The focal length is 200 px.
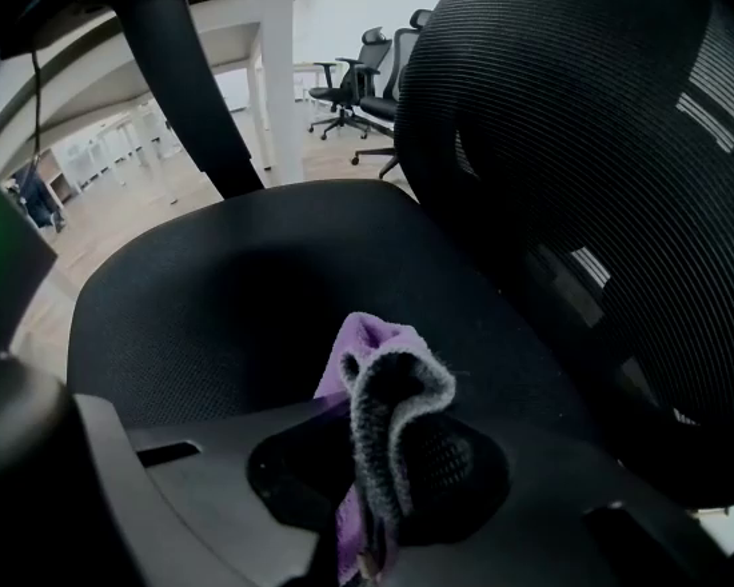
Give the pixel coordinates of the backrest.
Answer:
(602, 155)

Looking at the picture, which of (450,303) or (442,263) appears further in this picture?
(442,263)

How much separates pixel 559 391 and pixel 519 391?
0.05 m

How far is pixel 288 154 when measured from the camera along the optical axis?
1.40 metres

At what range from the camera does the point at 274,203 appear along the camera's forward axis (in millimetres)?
184

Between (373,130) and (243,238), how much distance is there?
8.065ft

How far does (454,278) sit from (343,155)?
66.12 inches

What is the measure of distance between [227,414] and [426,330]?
142mm

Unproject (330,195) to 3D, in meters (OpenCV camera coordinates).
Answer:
(-0.041, -0.105, 0.202)

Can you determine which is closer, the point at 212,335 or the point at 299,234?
the point at 212,335

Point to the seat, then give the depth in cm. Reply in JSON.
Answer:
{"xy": [228, 288], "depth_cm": 13.8}

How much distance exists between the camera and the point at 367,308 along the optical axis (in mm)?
145

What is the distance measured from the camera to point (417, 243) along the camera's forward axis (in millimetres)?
190

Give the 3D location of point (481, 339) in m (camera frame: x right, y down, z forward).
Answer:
(0.088, 0.036, 0.139)

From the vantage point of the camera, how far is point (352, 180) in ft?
0.74

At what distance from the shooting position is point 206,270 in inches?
5.57

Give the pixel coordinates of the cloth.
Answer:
(386, 382)

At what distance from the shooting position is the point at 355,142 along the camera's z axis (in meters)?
1.61

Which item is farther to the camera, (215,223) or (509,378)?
(215,223)

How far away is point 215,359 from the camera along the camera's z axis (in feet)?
0.37
